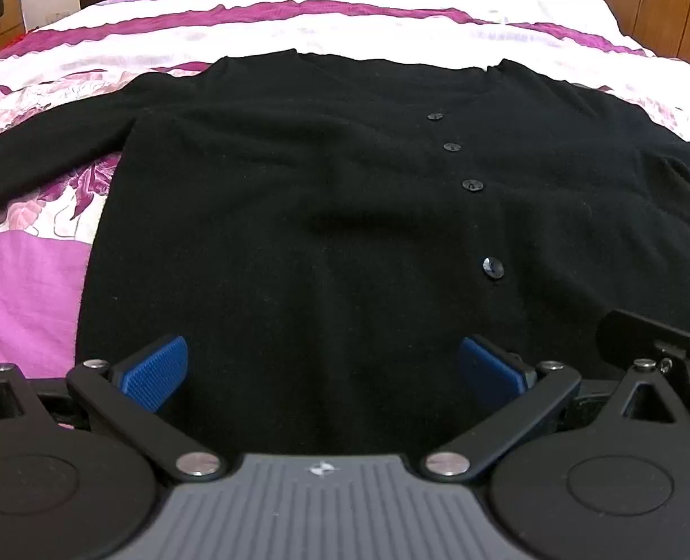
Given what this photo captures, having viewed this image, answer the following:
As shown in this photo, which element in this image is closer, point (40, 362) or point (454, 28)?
point (40, 362)

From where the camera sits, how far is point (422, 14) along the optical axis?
0.60 metres

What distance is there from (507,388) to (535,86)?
403 millimetres

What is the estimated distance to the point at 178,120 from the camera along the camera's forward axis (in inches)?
10.26

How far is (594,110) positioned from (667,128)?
0.11m

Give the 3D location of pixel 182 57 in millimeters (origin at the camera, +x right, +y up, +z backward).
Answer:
(-182, 247, -401)

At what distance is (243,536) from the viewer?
0.154 feet

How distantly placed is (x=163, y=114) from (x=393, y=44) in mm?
310

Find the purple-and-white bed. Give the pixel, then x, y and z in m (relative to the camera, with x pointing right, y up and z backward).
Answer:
(381, 21), at (0.055, 0.355, -0.504)

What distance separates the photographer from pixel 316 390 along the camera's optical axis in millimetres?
165

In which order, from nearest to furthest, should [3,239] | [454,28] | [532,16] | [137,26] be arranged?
[3,239] → [454,28] → [137,26] → [532,16]

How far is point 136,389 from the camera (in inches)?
3.79

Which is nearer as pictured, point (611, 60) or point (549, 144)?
point (549, 144)

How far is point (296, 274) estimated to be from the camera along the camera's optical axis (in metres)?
0.20

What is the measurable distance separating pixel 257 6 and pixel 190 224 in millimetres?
613

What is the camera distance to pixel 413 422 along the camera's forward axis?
161mm

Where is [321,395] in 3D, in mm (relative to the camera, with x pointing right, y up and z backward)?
(-9, -46, -164)

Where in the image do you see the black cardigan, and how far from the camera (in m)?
(324, 201), 0.229 m

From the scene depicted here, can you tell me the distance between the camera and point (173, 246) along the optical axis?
20.1 centimetres
